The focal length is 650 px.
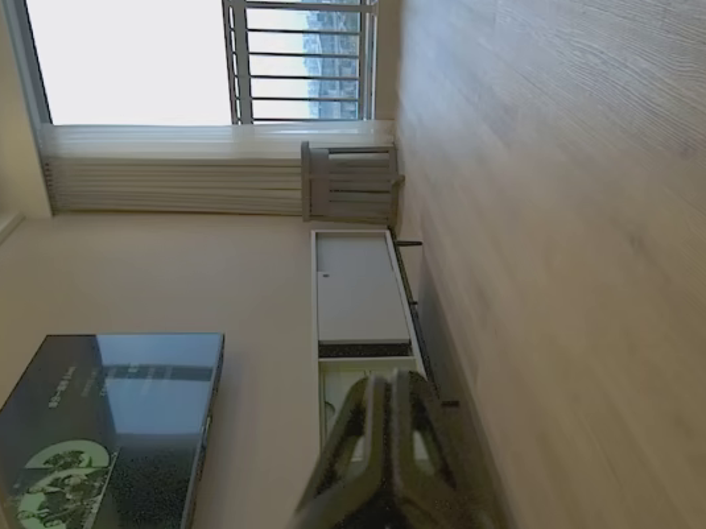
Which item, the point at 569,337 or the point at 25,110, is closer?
the point at 569,337

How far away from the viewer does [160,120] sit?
15.109ft

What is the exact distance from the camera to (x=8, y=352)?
9.554 ft

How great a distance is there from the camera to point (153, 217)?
4.11 m

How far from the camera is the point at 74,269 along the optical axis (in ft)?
11.74

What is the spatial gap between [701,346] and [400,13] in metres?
3.36

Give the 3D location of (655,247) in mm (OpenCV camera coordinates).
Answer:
(444, -24, 949)

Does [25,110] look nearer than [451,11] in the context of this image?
No

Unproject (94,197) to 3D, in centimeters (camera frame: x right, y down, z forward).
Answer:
(-161.0, -41.2, 421.8)

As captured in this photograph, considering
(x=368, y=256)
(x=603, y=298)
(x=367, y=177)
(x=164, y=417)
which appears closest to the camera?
(x=603, y=298)

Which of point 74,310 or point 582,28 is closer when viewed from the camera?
point 582,28

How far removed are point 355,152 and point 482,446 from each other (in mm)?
2210

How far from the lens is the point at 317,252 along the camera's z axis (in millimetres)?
2771

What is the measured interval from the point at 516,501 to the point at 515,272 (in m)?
0.60

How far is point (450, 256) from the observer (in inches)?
96.46

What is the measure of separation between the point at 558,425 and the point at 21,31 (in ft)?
13.84

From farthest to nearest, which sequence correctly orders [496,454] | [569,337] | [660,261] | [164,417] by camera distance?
1. [164,417]
2. [496,454]
3. [569,337]
4. [660,261]

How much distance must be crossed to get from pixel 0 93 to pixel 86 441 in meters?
2.80

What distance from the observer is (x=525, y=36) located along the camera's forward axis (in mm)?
1548

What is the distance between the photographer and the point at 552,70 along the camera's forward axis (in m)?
1.38

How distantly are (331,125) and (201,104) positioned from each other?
98.8 cm

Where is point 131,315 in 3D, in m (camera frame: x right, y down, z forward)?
(-1.031, 0.248, 3.130)

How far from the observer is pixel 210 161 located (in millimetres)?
3993
